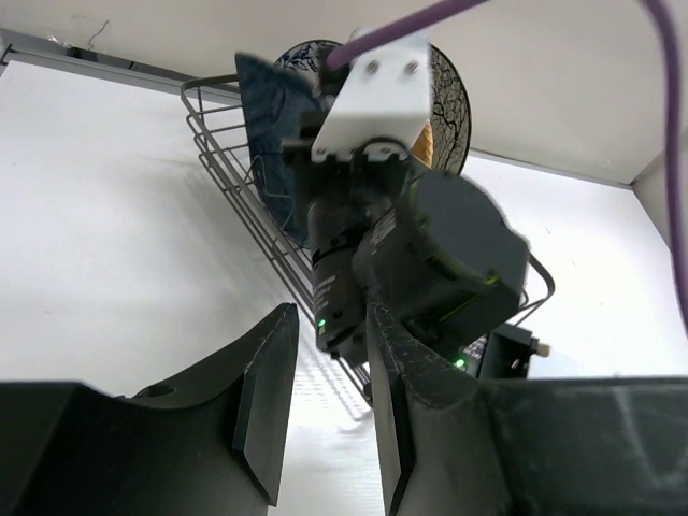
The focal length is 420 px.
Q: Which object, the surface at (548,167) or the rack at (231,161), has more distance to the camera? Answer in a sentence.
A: Seen from the camera, of the surface at (548,167) and the rack at (231,161) the further one is the surface at (548,167).
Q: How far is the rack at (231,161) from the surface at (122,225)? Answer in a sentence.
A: Measured point to point, the rack at (231,161) and the surface at (122,225) are 16.5cm apart.
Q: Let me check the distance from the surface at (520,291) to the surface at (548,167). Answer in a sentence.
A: The distance from the surface at (520,291) to the surface at (548,167) is 77.8cm.
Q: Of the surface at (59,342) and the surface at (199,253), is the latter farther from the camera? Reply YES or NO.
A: YES
